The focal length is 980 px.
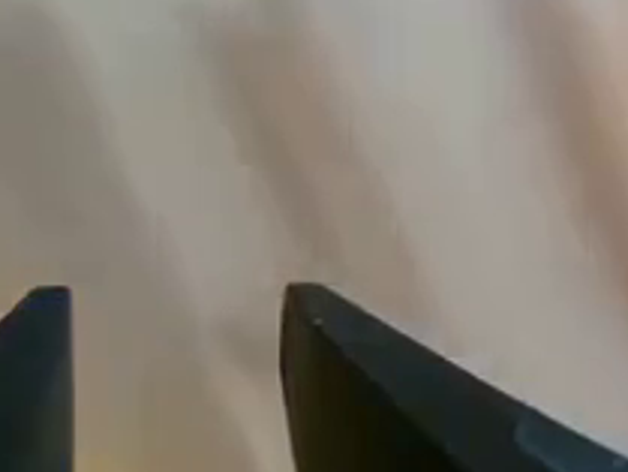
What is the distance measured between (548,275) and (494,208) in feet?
0.08

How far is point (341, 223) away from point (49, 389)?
173 mm

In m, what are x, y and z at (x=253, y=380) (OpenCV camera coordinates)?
(-0.015, 0.034, 0.239)

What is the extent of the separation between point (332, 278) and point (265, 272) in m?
0.02

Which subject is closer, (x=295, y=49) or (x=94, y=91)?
(x=94, y=91)

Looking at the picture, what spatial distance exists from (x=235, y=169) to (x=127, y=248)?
3.2 centimetres

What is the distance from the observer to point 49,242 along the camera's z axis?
0.697 ft

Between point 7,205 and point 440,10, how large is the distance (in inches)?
4.78

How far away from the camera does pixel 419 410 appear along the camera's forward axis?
3.17 inches

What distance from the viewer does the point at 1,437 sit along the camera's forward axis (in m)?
0.07

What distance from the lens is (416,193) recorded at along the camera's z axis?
0.848ft

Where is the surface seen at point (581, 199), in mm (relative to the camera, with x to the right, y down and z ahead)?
(69, -10, 284)

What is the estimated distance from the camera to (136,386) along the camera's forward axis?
22.5 centimetres

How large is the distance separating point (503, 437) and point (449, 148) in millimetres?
190

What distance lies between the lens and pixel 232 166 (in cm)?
23.3

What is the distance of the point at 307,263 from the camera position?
0.24 meters

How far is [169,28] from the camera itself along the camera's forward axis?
22.3 cm

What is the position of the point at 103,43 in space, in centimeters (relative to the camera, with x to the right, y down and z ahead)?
(-4.7, -4.3, 21.5)

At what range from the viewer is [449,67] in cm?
26.1
